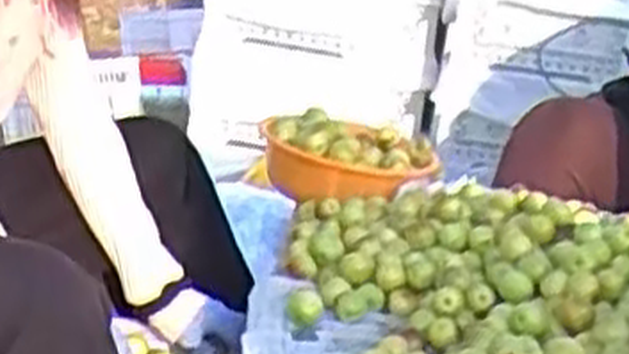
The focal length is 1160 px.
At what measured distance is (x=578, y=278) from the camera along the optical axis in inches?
47.53

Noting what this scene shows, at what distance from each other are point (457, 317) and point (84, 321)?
0.477 m

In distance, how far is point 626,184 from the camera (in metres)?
2.027

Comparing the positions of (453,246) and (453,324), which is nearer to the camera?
(453,324)

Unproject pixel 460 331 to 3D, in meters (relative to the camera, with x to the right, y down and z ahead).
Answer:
(0.152, 0.162, 1.225)

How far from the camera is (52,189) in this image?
1428 millimetres

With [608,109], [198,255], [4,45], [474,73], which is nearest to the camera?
[4,45]

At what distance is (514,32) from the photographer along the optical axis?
2.518 metres

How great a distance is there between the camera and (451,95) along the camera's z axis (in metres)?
2.686

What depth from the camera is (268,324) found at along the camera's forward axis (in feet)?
4.044

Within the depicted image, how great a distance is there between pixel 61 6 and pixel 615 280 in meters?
0.649

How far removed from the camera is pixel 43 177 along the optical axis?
1.425 metres

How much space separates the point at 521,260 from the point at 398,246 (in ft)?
0.505

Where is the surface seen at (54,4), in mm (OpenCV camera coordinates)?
(-276, -184, 1216)

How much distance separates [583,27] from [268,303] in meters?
1.367

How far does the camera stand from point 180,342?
134.6 cm

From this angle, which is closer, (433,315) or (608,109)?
(433,315)

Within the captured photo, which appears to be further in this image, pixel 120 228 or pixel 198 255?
pixel 198 255

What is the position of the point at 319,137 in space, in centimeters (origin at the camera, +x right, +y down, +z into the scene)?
(0.7, -5.4, 158.3)

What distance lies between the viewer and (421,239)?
54.35 inches

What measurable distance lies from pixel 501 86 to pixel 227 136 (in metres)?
0.597

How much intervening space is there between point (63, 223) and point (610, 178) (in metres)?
0.920

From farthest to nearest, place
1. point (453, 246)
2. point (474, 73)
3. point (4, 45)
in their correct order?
point (474, 73), point (453, 246), point (4, 45)
